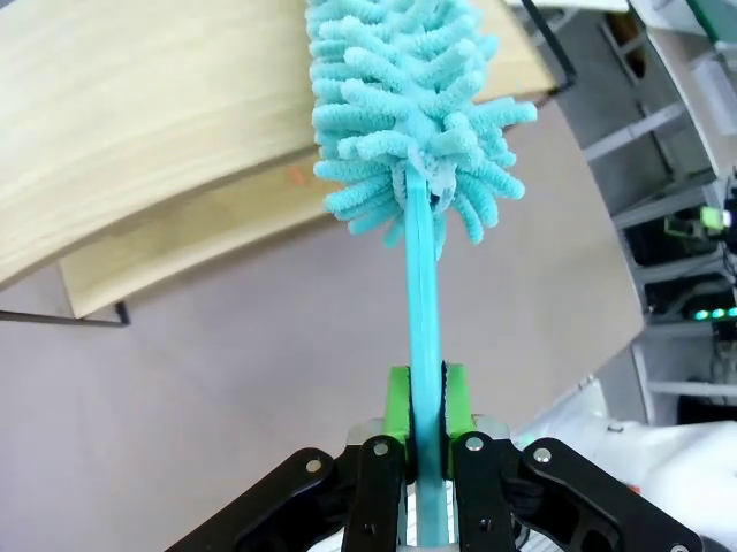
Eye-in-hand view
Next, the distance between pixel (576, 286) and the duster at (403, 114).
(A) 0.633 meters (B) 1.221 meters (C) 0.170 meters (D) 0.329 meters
(A)
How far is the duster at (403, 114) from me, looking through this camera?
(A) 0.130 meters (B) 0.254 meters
(A)
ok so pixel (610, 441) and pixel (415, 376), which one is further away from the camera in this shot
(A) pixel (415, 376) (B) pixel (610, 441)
(B)
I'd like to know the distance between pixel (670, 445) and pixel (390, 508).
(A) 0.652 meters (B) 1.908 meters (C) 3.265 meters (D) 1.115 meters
(A)
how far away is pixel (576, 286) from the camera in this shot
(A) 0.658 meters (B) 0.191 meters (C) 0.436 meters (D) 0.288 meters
(A)
